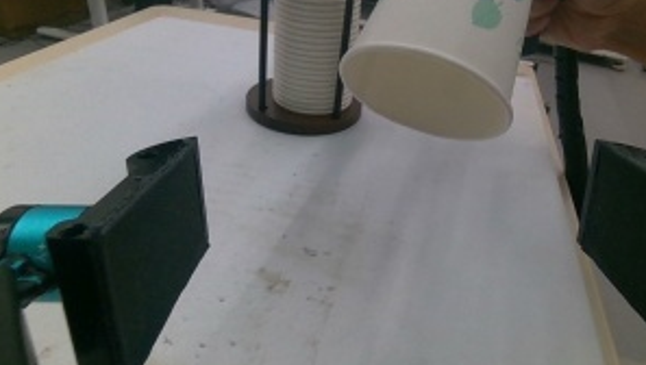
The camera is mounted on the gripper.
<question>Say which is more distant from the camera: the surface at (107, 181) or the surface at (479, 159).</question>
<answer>The surface at (479, 159).</answer>
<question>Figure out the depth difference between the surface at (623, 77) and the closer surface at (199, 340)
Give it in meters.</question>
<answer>2.15 m.</answer>
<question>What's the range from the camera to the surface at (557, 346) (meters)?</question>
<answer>0.24 m.</answer>
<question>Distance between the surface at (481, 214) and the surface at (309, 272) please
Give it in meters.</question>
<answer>0.13 m.</answer>
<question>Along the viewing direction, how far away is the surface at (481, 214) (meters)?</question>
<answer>0.33 m.</answer>
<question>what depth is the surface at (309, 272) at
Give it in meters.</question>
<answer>0.27 m.</answer>
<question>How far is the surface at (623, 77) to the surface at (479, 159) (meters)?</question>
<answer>2.53 m.</answer>
